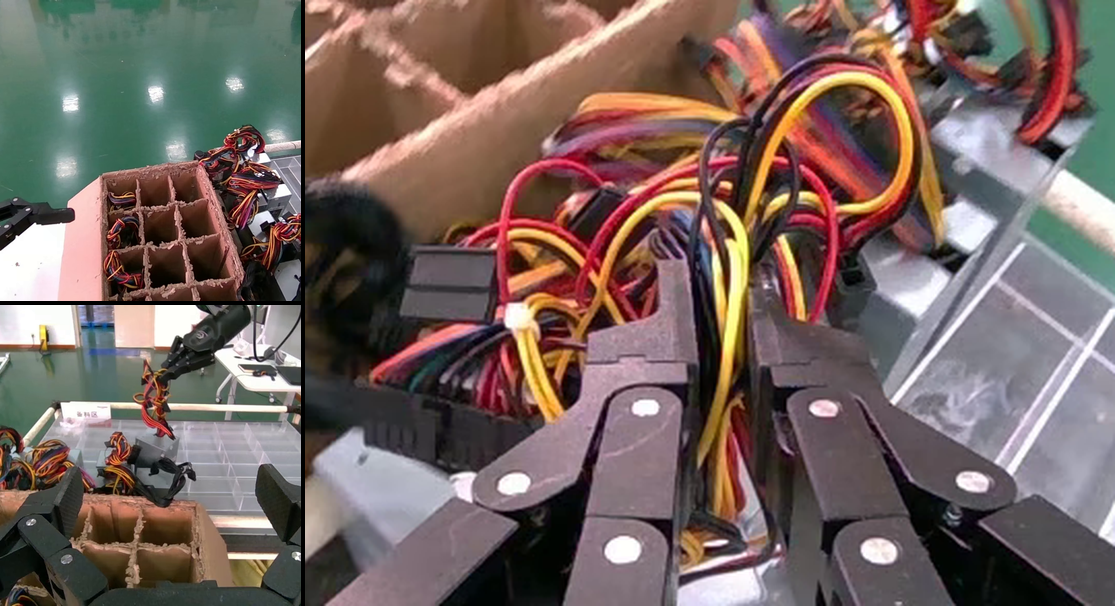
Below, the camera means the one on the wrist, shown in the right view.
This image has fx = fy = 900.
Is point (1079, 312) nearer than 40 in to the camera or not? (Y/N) Y.
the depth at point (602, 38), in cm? 44.0 cm.
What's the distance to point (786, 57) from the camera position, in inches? 16.3 in.
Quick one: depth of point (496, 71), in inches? 20.4 in.
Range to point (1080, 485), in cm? 57.6 cm.
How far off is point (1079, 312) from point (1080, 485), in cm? 11.6 cm.
